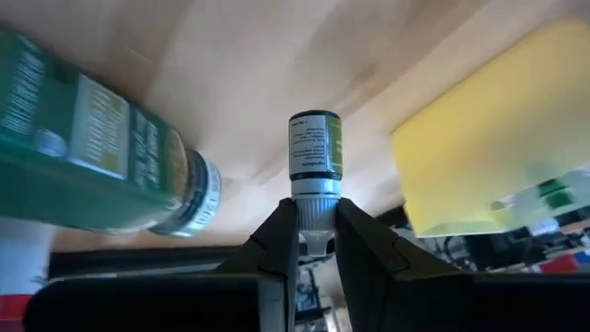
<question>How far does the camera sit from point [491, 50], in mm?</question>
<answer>around 157mm</answer>
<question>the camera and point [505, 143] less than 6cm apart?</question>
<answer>no</answer>
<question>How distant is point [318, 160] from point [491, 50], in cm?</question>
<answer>around 12.4cm</answer>
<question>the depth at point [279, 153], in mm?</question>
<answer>around 194mm</answer>
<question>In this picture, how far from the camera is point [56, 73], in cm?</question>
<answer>around 9.7cm</answer>
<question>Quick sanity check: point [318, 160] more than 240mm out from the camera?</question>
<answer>no</answer>
